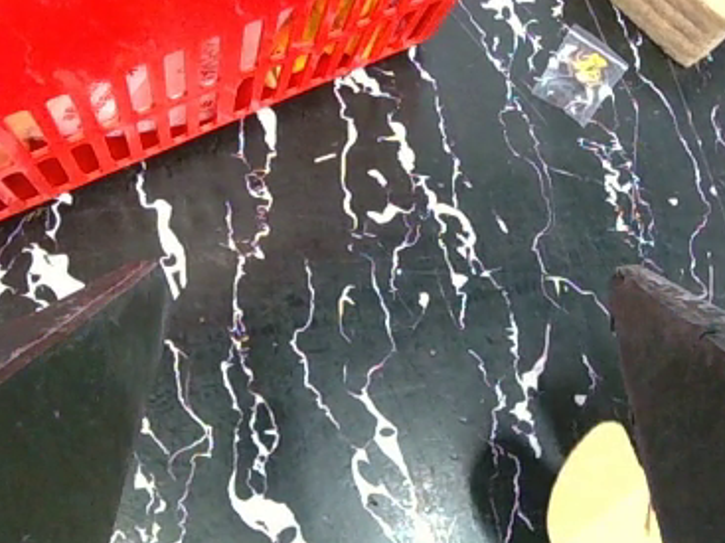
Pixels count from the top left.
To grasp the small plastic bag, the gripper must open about 3.9 cm.
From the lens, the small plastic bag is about 43.8 cm away.
